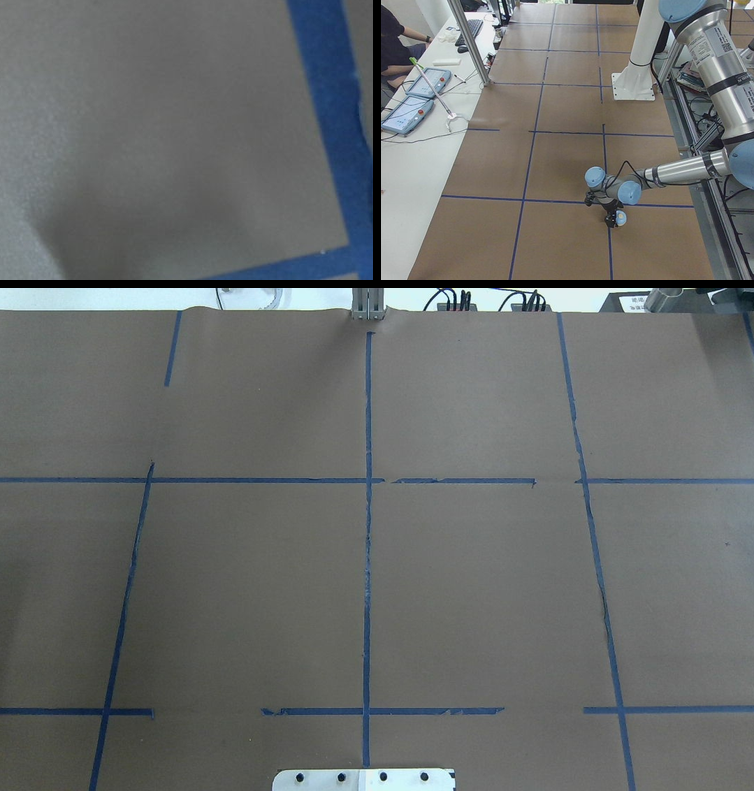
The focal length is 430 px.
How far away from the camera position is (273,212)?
0.357ft

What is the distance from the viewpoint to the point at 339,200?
0.347ft

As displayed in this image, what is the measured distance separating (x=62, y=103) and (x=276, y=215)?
0.059m

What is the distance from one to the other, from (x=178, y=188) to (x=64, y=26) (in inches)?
1.80

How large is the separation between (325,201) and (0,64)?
0.269 ft

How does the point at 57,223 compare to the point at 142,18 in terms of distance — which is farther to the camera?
the point at 57,223

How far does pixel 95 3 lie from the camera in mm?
88

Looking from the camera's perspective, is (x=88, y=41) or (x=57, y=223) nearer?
(x=88, y=41)

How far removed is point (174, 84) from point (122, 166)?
0.025 m

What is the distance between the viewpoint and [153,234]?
4.51 inches

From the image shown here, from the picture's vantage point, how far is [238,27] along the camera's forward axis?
89mm

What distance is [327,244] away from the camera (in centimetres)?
11.2

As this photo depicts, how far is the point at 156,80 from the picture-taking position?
0.095 m

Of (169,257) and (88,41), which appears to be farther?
(169,257)

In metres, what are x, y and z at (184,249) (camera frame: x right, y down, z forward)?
(0.000, 0.030, 0.116)

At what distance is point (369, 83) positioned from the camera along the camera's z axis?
3.63 inches

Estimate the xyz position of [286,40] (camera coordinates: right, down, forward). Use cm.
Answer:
(2.0, -2.0, 8.9)

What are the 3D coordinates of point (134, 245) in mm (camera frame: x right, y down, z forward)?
(-14, 29, 117)

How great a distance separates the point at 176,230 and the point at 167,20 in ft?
0.177

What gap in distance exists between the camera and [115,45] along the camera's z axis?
0.302 feet
